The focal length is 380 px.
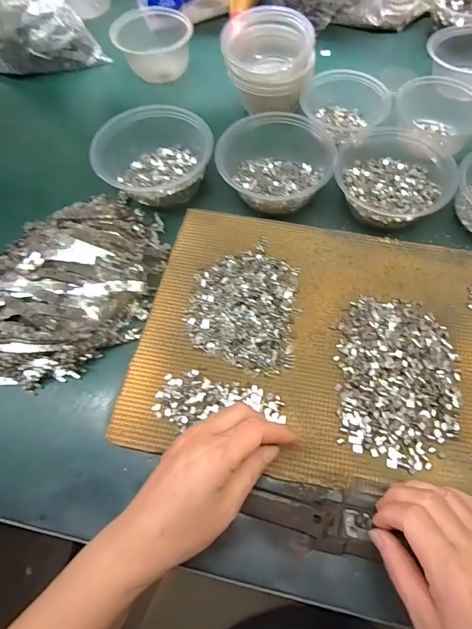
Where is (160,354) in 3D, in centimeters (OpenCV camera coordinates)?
(-7.2, 3.6, 39.0)

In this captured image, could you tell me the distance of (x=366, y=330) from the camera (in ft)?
1.201

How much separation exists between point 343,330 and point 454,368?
11.2 cm

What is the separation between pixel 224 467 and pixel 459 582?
0.526ft

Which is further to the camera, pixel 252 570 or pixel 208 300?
pixel 208 300

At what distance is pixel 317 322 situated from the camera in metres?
0.384

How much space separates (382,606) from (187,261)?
350 millimetres

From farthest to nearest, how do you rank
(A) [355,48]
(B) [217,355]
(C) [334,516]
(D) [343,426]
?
1. (A) [355,48]
2. (B) [217,355]
3. (D) [343,426]
4. (C) [334,516]

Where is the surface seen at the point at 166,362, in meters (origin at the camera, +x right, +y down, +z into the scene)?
(-0.066, 0.044, 0.386)

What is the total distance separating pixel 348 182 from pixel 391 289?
13.8cm

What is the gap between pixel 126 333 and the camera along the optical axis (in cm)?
40.9

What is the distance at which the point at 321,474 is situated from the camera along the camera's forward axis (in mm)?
332

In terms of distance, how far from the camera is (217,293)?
39.7 centimetres

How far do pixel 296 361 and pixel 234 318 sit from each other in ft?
0.246

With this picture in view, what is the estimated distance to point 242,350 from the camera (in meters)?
0.373

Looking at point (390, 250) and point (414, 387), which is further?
point (390, 250)

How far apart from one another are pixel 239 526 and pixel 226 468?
0.280 feet

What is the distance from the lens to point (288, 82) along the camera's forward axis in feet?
1.490

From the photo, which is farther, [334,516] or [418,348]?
[418,348]

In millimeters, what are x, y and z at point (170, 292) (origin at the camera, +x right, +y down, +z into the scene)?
(-67, -27, 416)

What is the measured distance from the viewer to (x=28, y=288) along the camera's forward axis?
0.369m

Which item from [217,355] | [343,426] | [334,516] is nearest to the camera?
[334,516]

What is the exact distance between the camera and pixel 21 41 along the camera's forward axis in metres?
0.530
